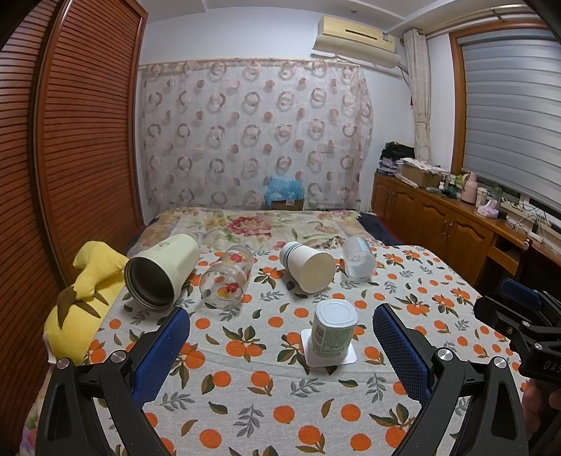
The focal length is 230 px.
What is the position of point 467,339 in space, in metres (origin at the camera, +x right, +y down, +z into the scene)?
(0.291, 0.165, 0.231)

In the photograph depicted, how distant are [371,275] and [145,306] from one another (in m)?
0.395

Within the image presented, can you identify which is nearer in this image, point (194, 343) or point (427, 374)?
point (427, 374)

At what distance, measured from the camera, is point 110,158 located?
2.837 feet

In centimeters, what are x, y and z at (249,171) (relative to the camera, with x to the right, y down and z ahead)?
(-30.4, -54.7, 216.4)

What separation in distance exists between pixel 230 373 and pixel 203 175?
6.982 ft

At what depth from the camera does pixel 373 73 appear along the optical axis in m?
1.891

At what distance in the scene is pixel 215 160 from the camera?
207.3 centimetres

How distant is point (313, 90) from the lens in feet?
6.316

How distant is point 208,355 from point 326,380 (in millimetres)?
141

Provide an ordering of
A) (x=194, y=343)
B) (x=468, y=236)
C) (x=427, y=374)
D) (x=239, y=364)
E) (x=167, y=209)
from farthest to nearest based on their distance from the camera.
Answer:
(x=167, y=209) → (x=468, y=236) → (x=194, y=343) → (x=239, y=364) → (x=427, y=374)

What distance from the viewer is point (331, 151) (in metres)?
2.154

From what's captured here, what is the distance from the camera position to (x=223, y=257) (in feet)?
1.114

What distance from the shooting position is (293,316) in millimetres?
308

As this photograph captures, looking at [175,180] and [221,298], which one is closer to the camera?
[221,298]

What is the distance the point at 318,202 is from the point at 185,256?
2034 millimetres

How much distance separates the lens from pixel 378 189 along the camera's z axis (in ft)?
7.433

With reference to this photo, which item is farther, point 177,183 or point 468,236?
point 177,183

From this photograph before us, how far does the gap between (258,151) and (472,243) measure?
1.939 metres

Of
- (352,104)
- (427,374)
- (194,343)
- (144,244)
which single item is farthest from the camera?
(352,104)

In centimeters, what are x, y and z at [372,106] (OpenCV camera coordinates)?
(96.3, -129.5, 203.1)

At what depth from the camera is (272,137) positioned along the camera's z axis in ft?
6.802

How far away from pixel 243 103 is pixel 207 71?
51.3 centimetres
